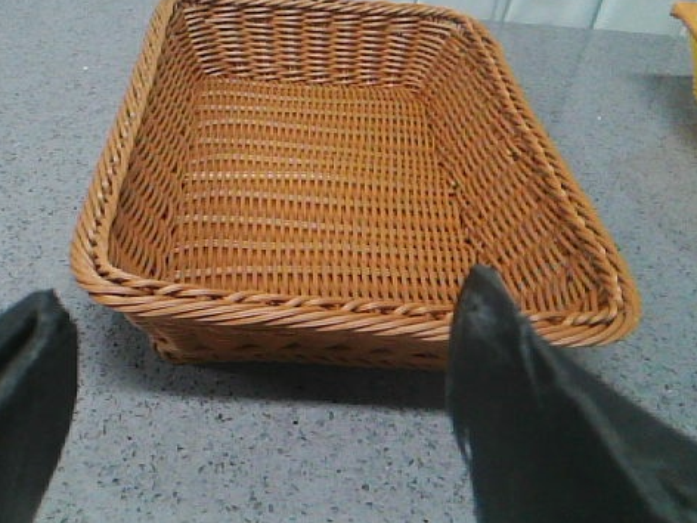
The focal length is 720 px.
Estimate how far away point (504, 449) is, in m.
0.094
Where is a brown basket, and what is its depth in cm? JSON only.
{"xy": [315, 160], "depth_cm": 48.3}
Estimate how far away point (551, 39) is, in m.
0.736
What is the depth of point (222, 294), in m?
0.288
